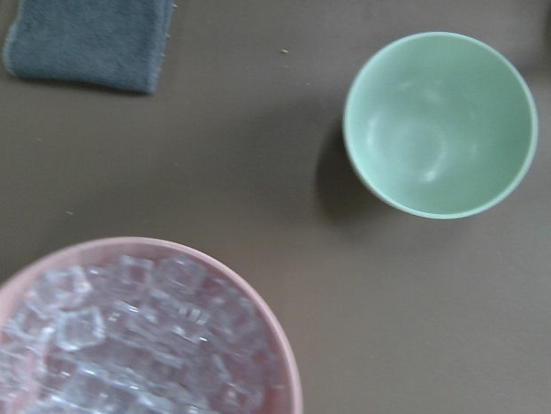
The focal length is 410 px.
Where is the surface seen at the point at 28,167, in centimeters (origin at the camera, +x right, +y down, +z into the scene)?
(-20.2, -3.2, 33.6)

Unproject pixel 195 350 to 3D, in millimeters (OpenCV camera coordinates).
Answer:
(-53, 94, 269)

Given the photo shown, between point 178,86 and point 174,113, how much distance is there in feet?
0.078

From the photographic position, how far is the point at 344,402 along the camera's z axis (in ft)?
1.033

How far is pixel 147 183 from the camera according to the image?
0.335 meters

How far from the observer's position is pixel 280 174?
1.101 feet

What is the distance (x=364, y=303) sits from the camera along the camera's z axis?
0.324 metres

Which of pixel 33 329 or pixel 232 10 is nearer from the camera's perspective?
pixel 33 329

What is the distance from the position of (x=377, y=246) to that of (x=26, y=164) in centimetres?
29.5

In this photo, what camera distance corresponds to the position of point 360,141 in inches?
12.58

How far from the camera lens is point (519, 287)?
32.4cm

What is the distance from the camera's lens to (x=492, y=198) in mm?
275

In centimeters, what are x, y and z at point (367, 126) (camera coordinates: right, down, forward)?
(7.4, -6.5, 32.7)

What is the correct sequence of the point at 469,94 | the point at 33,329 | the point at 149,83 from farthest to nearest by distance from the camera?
the point at 149,83, the point at 469,94, the point at 33,329

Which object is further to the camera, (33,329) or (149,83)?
(149,83)

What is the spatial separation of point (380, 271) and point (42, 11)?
35.1cm

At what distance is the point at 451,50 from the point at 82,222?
1.023ft

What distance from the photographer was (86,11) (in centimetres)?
34.1

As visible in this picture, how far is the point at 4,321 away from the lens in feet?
0.787

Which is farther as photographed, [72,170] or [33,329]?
[72,170]

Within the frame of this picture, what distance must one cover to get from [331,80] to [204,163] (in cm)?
12.7

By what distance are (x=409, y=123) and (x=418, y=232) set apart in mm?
89

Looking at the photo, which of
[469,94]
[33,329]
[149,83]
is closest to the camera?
[33,329]
